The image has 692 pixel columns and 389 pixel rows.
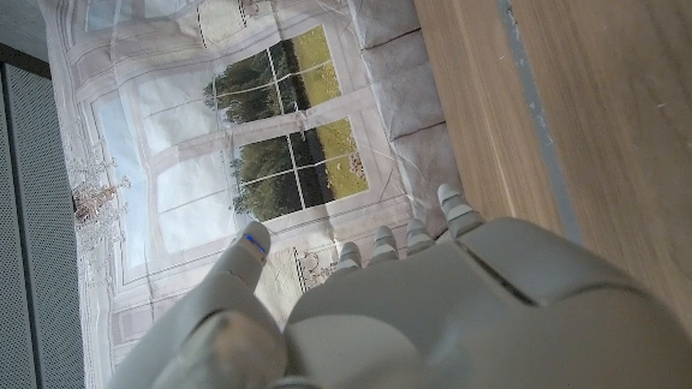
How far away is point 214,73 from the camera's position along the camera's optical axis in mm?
570

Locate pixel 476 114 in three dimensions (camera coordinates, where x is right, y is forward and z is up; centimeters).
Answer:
(17.4, 36.4, 9.8)

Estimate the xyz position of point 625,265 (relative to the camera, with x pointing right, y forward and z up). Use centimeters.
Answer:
(18.7, 18.3, -4.4)

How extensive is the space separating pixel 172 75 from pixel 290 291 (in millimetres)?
489

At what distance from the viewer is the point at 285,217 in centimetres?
48.3

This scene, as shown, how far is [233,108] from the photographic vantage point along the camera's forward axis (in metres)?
0.54

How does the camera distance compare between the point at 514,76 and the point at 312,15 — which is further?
the point at 312,15

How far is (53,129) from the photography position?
1112 mm

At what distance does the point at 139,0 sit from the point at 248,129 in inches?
18.14

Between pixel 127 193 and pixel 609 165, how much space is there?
75.4 cm

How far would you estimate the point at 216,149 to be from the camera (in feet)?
1.69

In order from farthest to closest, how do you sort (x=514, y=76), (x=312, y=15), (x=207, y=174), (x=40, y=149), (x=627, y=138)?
(x=40, y=149) → (x=312, y=15) → (x=207, y=174) → (x=514, y=76) → (x=627, y=138)

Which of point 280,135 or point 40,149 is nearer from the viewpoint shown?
point 280,135

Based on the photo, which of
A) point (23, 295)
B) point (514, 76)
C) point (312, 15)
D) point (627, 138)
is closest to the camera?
point (627, 138)

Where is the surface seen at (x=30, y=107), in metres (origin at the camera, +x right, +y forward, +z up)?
(-1.316, 1.089, 0.333)

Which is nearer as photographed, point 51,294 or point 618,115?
point 618,115

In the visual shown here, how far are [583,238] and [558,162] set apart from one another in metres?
0.06

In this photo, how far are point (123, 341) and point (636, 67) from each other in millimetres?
789

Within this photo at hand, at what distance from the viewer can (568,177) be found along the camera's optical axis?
21.7 centimetres

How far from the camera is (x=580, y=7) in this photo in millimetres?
172

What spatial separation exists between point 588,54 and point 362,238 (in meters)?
0.36

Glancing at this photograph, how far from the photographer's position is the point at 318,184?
49.9 cm

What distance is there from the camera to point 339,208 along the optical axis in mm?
486
